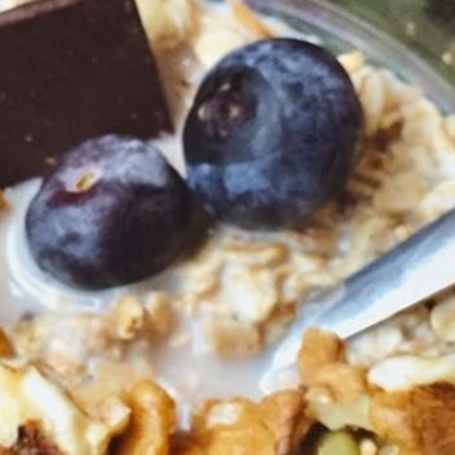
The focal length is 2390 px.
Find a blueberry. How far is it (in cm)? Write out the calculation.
Location: (271, 134)
Opposite edges: (228, 220), (317, 44)
Size in the image = sqrt((317 - 228)**2 + (220 - 44)**2) = 197 px
Physical size ~ 2.0 cm
Distance = focal length * physical size / size in the image = 2390 * 2.0 / 197 = 24.3 cm
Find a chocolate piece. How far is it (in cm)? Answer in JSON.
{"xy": [11, 91], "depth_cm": 25.6}
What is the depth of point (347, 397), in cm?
23.7
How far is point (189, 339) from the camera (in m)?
0.249
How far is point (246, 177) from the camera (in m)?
0.244
